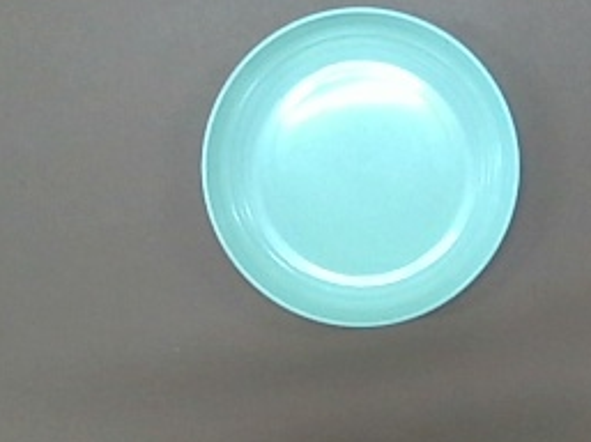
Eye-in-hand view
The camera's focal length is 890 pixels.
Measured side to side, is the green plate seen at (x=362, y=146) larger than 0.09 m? Yep.
